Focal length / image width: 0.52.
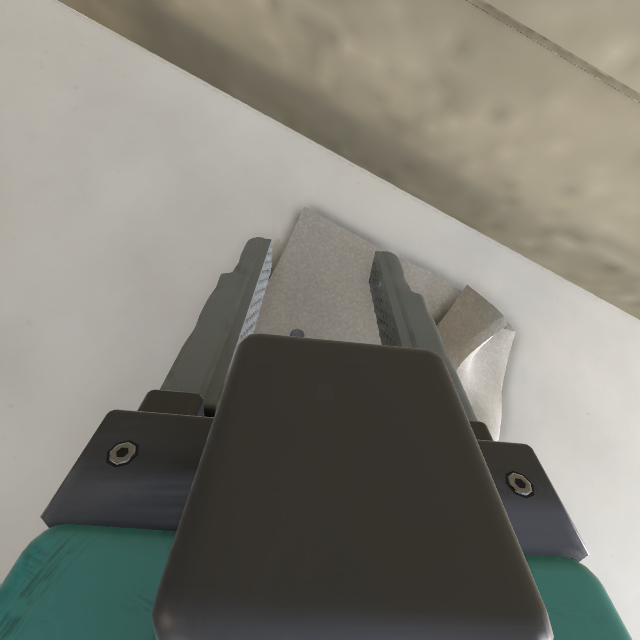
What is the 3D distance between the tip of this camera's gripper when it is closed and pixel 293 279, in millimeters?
44

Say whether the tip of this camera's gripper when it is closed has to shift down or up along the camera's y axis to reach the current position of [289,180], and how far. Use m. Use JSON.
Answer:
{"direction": "up", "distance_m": 0.062}

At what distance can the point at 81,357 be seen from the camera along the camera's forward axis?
0.185 meters

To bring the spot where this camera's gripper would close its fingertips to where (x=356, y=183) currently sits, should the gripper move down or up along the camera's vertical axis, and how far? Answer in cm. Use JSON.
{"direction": "up", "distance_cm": 6.3}

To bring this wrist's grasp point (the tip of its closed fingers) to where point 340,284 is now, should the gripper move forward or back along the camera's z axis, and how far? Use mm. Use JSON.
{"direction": "forward", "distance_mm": 45}

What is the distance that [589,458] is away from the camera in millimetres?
221

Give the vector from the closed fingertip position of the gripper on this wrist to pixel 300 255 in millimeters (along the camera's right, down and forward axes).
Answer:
(-13, -11, 44)

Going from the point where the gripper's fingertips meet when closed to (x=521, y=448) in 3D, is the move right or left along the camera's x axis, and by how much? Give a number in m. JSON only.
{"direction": "right", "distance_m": 0.038}

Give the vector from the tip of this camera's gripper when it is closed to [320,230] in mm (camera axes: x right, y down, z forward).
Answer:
(-1, -27, 49)

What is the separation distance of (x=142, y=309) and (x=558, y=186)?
12.15 inches

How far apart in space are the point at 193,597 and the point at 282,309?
18.0cm

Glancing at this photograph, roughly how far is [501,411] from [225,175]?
0.224 metres

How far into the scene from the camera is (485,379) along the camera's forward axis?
0.206 m

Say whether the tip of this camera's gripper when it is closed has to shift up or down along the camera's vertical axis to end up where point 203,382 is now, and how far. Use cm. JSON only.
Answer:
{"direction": "down", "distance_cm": 4.4}

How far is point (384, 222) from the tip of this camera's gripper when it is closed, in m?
0.085

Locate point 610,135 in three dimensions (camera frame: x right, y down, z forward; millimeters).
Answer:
(184, -117, 218)

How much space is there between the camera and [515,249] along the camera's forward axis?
34.7 cm

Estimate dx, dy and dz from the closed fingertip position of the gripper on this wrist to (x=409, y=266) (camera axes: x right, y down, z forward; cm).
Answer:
(5.7, -0.6, 5.5)

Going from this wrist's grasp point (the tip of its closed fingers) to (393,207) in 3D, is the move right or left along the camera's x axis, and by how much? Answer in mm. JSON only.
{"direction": "right", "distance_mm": 49}

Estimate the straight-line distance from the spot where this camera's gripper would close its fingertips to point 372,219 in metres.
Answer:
0.081
